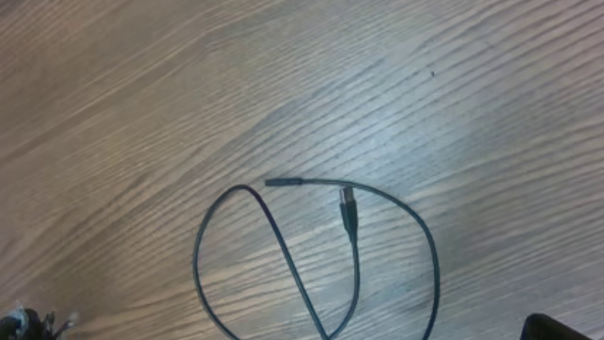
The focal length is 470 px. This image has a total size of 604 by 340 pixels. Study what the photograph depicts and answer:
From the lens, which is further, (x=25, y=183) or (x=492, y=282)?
(x=25, y=183)

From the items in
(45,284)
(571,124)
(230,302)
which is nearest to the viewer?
(571,124)

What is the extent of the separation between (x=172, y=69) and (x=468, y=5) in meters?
0.293

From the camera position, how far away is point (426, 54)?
425 mm

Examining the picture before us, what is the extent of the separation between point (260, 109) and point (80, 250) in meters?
0.253

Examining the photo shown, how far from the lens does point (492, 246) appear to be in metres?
0.411

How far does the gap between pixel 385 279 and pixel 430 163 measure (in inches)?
4.44

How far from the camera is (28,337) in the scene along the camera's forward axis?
0.286ft

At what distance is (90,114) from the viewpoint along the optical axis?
506 millimetres

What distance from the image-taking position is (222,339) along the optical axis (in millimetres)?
468

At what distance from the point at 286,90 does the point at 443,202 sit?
7.04 inches

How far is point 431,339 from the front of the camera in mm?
422

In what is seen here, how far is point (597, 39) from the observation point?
39.4cm

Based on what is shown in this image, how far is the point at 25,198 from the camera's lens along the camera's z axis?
52.5cm

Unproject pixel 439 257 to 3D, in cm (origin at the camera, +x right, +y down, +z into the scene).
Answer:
(12.1, 7.8, 42.1)

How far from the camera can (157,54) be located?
1.603 ft

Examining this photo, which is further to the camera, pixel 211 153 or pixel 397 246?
pixel 211 153

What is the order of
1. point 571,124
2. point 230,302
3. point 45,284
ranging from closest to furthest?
1. point 571,124
2. point 230,302
3. point 45,284

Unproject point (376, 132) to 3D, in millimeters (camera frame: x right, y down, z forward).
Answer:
(68, -34, 435)

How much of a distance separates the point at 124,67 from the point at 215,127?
0.413 ft

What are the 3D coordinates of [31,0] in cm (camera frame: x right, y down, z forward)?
(-31.2, -19.5, 52.7)

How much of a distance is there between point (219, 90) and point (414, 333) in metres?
0.294

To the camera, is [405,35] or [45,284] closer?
[405,35]
